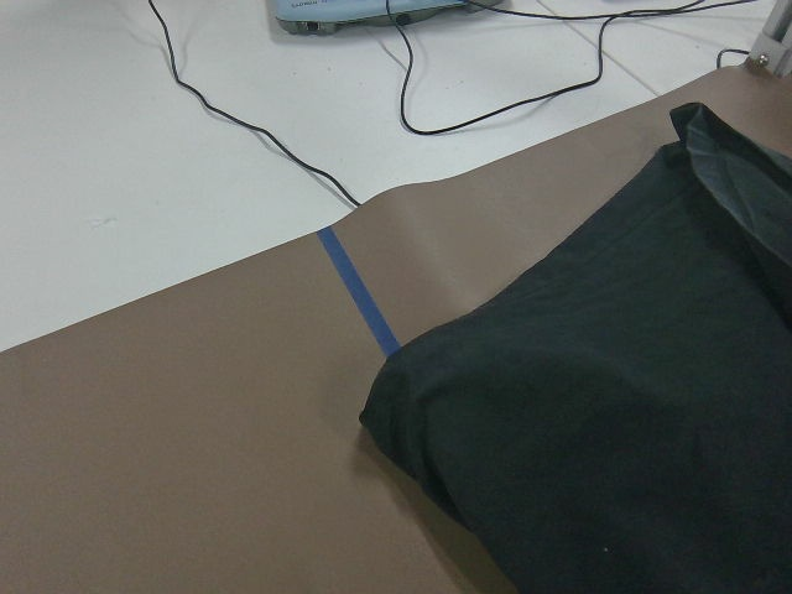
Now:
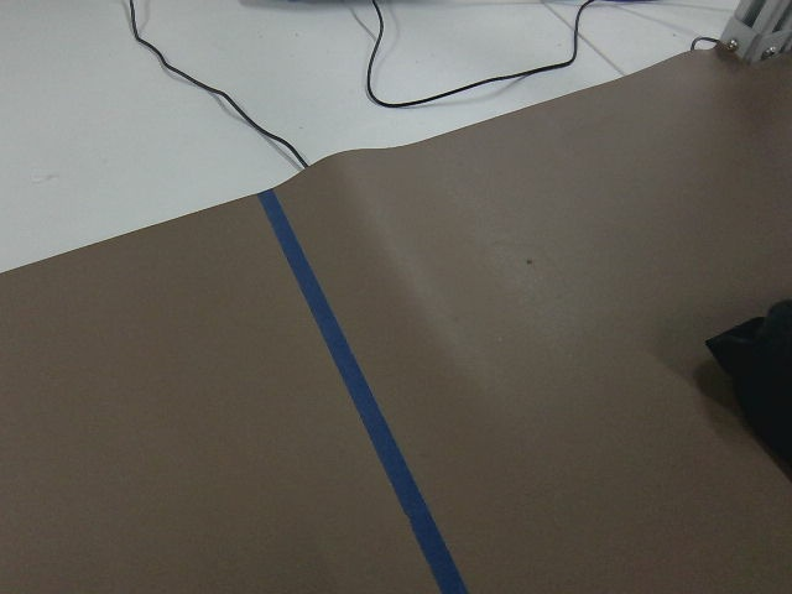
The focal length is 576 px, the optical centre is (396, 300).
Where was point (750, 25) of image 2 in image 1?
[779, 40]
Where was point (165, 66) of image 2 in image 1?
[206, 106]
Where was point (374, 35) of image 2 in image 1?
[404, 65]
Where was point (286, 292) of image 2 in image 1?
[353, 326]
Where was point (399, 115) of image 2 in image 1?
[434, 143]
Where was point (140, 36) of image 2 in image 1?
[180, 79]
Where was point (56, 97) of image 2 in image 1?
[106, 142]
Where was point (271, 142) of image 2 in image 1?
[314, 176]
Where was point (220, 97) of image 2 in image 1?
[262, 134]
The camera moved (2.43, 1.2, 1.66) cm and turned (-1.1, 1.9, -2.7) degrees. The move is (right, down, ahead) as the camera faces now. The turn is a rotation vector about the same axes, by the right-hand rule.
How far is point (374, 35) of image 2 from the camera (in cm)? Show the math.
Same point in image 1: (404, 65)
Lens distortion: small
Without the rotation = (404, 65) rotated by (1.1, -1.9, 2.7) degrees = (396, 52)
Disparity in x = 396 - 374 = 22 px
Pixels from centre = 396 - 396 = 0 px
Depth = (focal length * move right - pixels from centre * move ahead) / disparity = (576 * 2.43 - 0 * 1.66) / 22 = (1399.68 - 0) / 22 = 1399.68 / 22 = 63.6 cm
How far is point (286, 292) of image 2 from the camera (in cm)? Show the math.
Same point in image 1: (353, 326)
Lens distortion: small
Without the rotation = (353, 326) rotated by (1.1, -1.9, 2.7) degrees = (333, 312)
Disparity in x = 333 - 286 = 47 px
Pixels from centre = 333 - 396 = -63 px
Depth = (focal length * move right - pixels from centre * move ahead) / disparity = (576 * 2.43 - (-63) * 1.66) / 47 = (1399.68 - (-104.58)) / 47 = 1504.26 / 47 = 32.0 cm
